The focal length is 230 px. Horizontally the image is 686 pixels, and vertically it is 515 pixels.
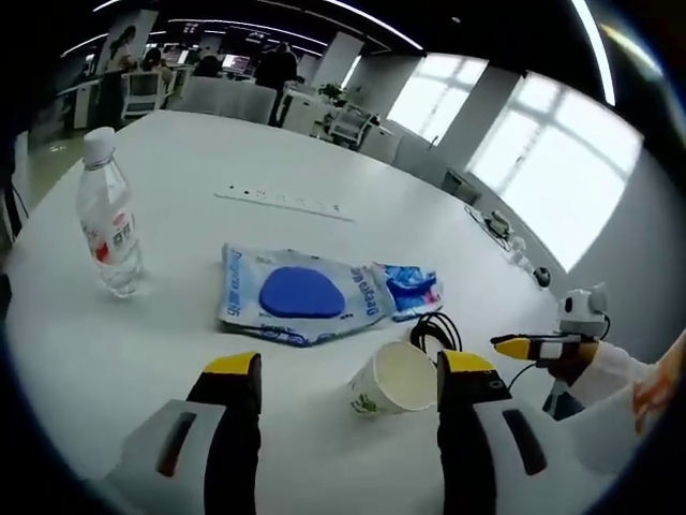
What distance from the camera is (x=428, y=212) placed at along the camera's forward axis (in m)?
0.79

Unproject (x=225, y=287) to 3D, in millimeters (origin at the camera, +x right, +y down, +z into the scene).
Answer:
(-131, 34, 212)

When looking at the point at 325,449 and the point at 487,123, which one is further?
the point at 487,123

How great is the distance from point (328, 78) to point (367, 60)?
5.057 feet

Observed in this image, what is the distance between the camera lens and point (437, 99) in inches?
111.25

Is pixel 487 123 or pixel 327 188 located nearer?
pixel 327 188

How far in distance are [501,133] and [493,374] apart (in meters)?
3.01

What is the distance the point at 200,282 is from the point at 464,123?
3296 millimetres

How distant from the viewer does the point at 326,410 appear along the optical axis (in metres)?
0.19

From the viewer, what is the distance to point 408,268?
0.43 m

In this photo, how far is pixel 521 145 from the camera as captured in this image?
1.77m

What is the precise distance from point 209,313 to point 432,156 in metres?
1.63

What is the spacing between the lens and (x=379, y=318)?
288mm

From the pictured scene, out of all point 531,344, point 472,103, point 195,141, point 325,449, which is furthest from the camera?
point 472,103

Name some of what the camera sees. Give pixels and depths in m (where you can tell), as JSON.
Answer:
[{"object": "white table", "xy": [213, 161], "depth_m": 0.419}, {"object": "white paper cup", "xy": [392, 378], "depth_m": 0.204}, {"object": "long power strip", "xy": [281, 202], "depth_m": 0.415}, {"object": "black cable coil", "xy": [434, 326]}, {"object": "blue disc", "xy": [295, 295], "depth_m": 0.266}, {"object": "clear water bottle", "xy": [108, 221]}]

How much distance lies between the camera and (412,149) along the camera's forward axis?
138.1 centimetres

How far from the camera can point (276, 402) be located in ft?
0.57

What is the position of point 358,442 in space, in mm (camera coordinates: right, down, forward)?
(9, 191, 172)
